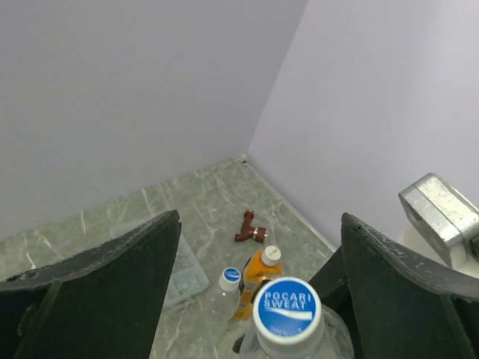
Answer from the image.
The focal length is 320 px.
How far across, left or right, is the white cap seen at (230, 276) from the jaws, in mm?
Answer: Maybe 60 mm left.
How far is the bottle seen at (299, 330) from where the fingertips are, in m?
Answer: Roughly 0.050 m.
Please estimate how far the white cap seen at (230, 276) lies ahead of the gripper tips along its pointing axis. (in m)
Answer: 0.120 m or so.
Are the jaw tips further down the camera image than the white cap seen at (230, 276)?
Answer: No.
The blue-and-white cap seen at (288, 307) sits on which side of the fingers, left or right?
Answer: Should be right.
